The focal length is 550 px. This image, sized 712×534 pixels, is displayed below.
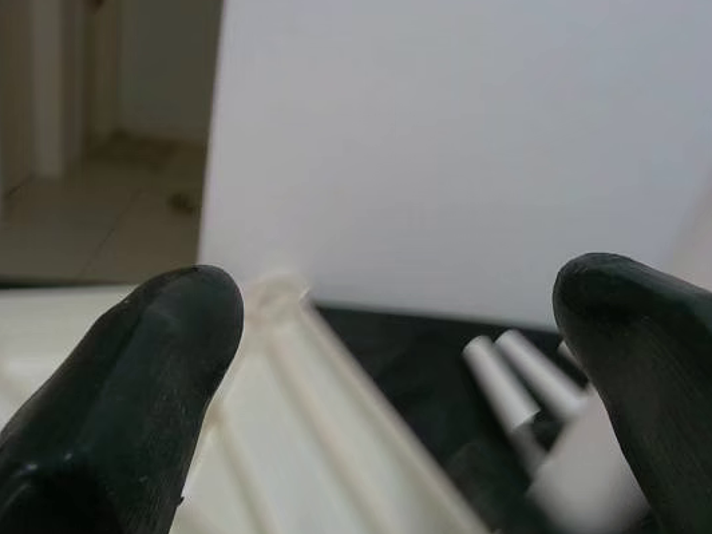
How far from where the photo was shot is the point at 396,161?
1.785 feet

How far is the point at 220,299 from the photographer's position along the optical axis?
90 mm

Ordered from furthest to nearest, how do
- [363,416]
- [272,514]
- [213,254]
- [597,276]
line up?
[213,254] → [363,416] → [272,514] → [597,276]

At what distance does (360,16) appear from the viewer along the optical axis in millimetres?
483

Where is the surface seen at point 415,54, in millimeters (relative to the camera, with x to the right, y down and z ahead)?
(56, -201, 506)

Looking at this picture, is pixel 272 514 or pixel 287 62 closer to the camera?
pixel 272 514

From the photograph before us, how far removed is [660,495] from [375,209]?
1.617 feet

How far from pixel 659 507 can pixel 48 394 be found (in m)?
0.078

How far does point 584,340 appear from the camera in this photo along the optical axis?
0.306 feet

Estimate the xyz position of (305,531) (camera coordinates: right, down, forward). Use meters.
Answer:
(-0.031, 0.163, 0.340)

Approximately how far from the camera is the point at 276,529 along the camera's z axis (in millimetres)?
340

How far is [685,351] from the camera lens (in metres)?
0.069

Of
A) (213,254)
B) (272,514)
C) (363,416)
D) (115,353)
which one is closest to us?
(115,353)

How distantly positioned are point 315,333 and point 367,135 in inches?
7.84

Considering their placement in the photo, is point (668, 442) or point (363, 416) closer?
point (668, 442)

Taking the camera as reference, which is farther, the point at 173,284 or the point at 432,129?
the point at 432,129

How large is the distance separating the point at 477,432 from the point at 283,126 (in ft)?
1.066

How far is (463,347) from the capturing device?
0.599m

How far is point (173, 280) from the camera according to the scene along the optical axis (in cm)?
8.6

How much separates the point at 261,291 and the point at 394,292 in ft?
0.471

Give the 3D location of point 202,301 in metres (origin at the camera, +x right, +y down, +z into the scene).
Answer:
(-0.024, 0.005, 0.085)

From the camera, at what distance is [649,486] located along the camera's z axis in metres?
0.074

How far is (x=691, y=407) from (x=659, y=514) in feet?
0.053
